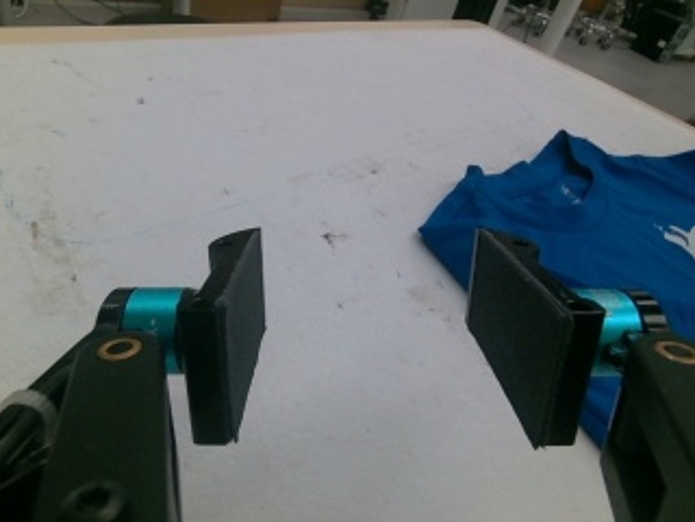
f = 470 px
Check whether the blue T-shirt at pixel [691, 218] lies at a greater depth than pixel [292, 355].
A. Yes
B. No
A.
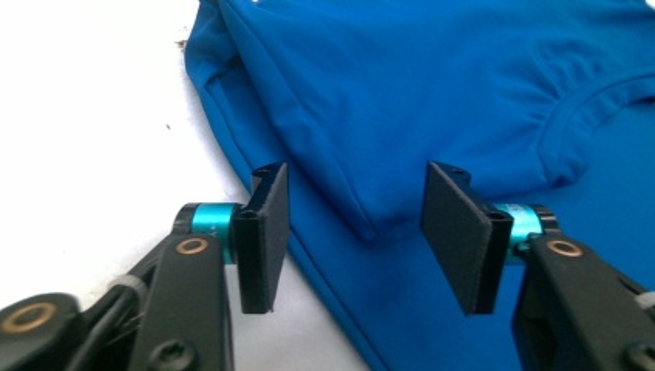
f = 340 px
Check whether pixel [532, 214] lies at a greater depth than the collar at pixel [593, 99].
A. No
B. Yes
A.
